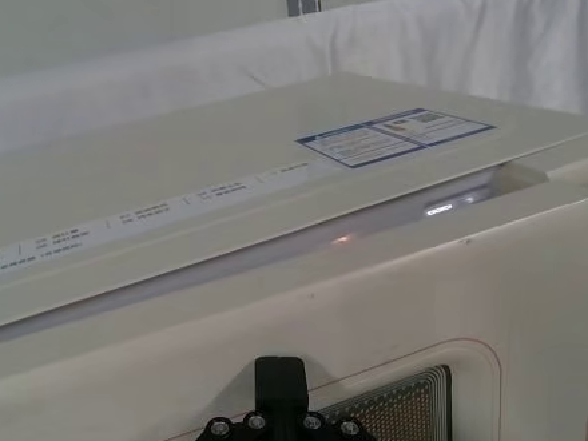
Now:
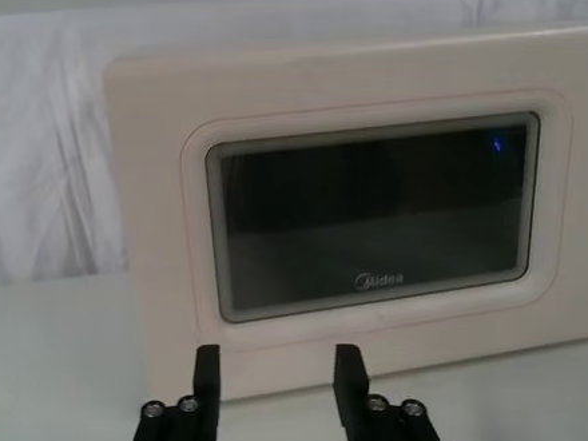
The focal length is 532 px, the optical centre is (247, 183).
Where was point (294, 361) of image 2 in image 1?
out of view
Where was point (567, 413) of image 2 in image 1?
out of view
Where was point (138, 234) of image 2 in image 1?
out of view
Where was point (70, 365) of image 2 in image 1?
out of view
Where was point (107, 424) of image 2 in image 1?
out of view
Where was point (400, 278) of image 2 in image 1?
out of view
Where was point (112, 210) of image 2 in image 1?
out of view
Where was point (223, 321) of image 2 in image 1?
out of view
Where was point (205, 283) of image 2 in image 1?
out of view
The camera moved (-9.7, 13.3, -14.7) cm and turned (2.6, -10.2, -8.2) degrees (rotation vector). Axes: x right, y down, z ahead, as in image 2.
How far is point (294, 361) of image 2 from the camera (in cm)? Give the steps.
In image 1: out of view, so can't triangulate
Depth ≈ 37.5 cm
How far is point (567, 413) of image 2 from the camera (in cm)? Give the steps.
In image 1: out of view, so can't triangulate
Depth ≈ 35.7 cm
